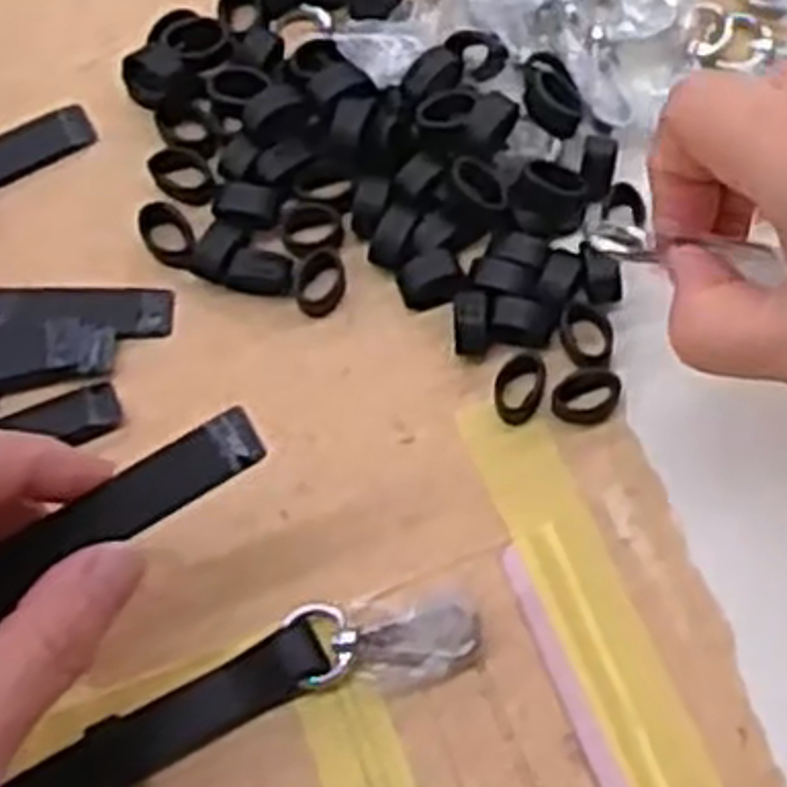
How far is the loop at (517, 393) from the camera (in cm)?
40.4
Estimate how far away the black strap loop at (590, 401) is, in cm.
40.1
